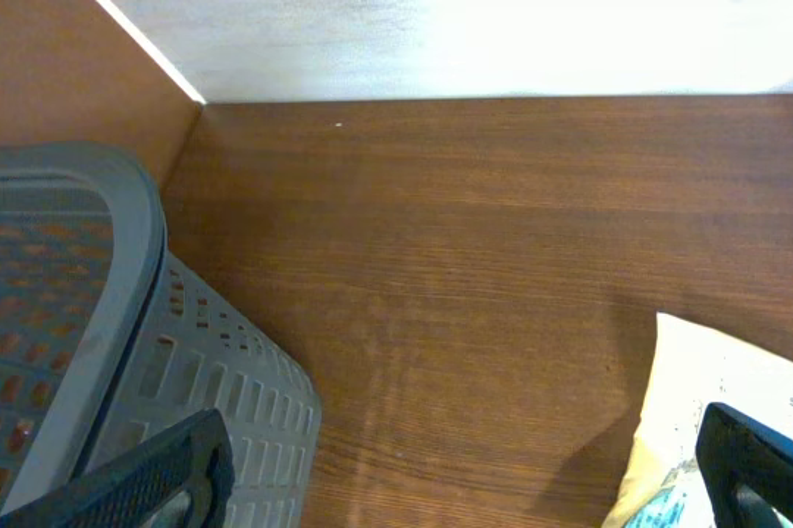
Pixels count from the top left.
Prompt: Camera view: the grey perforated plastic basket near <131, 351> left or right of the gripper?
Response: Should be left.

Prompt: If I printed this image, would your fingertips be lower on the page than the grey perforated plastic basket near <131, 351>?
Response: Yes.

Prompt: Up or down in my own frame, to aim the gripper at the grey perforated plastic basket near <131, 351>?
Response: The gripper should go down.

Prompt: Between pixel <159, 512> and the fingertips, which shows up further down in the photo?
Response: Pixel <159, 512> is further down in the photo.

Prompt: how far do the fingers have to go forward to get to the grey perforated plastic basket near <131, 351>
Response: 0.074 metres forward.

